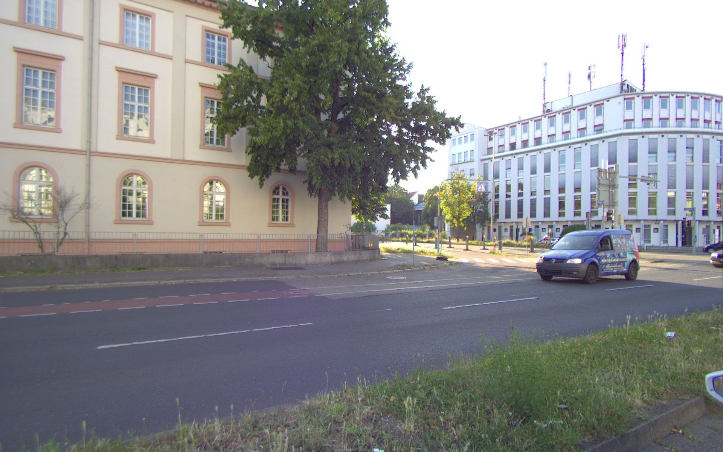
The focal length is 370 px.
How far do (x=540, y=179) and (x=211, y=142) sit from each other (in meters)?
57.4

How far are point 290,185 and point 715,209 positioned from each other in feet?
206

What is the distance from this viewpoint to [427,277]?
13.4 m

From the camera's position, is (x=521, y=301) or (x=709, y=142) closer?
(x=521, y=301)

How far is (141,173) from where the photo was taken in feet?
57.8

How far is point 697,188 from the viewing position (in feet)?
171

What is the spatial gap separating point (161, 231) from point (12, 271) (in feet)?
20.6

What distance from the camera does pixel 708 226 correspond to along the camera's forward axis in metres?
52.5

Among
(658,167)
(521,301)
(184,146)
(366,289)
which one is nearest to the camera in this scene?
(521,301)

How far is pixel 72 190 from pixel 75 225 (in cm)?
148

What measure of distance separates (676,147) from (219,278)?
6390 cm

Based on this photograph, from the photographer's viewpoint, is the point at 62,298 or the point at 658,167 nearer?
the point at 62,298

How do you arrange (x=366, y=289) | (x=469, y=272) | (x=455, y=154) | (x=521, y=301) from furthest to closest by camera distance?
(x=455, y=154)
(x=469, y=272)
(x=366, y=289)
(x=521, y=301)

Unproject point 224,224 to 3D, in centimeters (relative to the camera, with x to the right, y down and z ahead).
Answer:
(-731, -22, 1947)

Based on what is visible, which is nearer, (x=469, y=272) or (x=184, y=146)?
(x=469, y=272)

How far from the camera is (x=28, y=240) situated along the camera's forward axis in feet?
51.1

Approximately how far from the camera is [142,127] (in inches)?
705

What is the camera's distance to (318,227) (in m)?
19.1

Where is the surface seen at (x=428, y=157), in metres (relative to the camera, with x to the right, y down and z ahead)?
(3.21, -3.42, 18.48)

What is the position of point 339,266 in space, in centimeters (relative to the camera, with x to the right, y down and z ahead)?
(-112, 159, 1645)

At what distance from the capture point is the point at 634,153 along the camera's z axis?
2075 inches

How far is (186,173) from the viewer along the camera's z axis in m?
18.6

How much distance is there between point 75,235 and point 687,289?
74.1 feet
